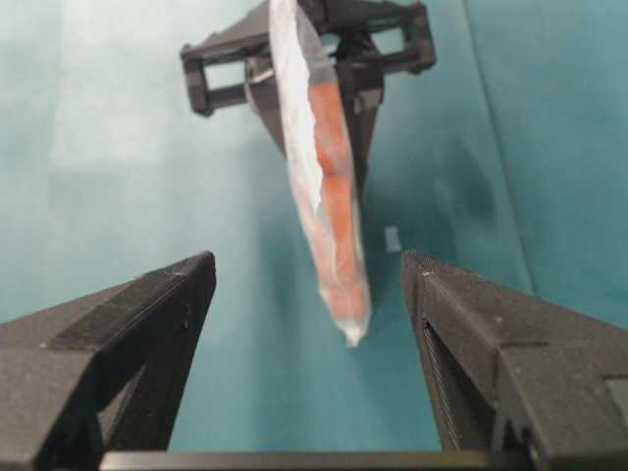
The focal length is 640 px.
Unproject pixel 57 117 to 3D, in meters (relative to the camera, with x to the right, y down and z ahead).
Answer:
(-0.195, -0.099, 0.493)

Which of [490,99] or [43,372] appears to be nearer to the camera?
[43,372]

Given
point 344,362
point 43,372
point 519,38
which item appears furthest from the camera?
point 519,38

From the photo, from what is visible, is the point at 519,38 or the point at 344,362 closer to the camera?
the point at 344,362

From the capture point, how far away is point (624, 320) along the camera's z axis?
0.396 metres

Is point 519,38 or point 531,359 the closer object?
point 531,359

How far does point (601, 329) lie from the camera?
0.302 feet

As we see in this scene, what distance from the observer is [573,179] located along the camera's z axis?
0.434 meters

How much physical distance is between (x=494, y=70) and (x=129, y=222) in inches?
11.37

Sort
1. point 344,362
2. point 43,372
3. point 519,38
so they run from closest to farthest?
point 43,372, point 344,362, point 519,38

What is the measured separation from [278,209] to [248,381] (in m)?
0.120

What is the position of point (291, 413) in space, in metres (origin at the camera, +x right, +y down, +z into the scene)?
(-0.011, 0.104, 0.391)

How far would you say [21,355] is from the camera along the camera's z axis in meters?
0.084

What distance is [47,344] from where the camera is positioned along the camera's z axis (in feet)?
0.285

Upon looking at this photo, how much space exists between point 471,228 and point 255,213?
0.147 metres

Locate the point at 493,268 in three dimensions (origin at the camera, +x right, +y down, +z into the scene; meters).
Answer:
(0.119, 0.015, 0.414)

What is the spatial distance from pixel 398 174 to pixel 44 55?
30.5 centimetres

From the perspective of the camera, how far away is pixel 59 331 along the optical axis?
92 millimetres

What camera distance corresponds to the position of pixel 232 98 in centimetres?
39.9

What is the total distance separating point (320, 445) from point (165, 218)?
7.44 inches

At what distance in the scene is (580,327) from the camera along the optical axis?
0.305 ft

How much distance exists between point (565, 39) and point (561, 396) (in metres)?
0.465

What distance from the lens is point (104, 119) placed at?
48.8cm
